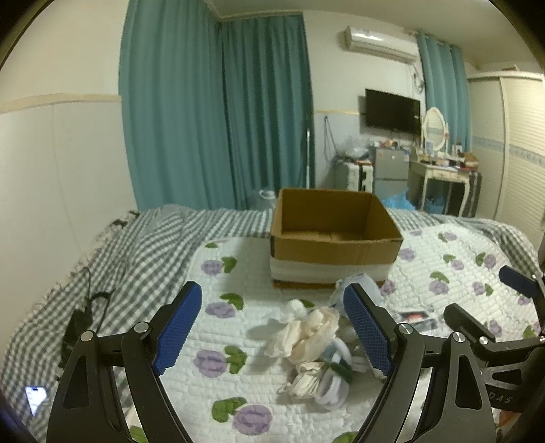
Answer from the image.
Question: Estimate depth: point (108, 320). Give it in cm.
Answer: 23.1 centimetres

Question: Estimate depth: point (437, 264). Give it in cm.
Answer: 35.1 centimetres

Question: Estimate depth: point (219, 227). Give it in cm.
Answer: 54.8 centimetres

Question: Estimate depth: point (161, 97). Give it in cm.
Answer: 85.8 centimetres

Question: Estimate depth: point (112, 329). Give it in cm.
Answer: 22.3 centimetres

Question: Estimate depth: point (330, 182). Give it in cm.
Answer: 219.7 centimetres

